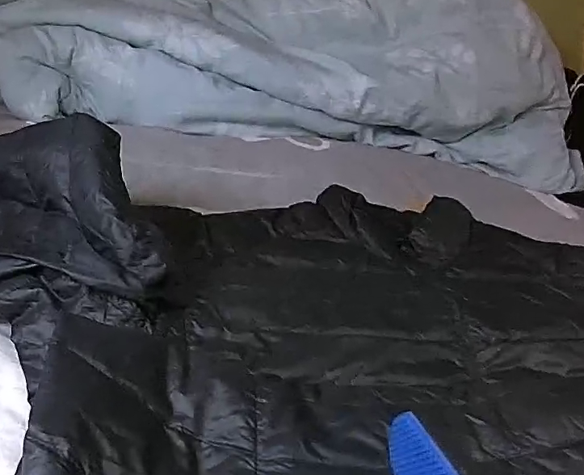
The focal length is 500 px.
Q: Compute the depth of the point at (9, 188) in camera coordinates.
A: 317mm.
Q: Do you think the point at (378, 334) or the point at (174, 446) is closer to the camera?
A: The point at (174, 446).
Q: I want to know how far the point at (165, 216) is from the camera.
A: 389mm.
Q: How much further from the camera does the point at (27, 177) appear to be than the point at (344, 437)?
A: 113mm.
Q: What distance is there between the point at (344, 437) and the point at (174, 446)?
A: 70mm.
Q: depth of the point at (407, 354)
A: 309mm.
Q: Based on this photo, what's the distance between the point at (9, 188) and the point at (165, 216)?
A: 127mm.
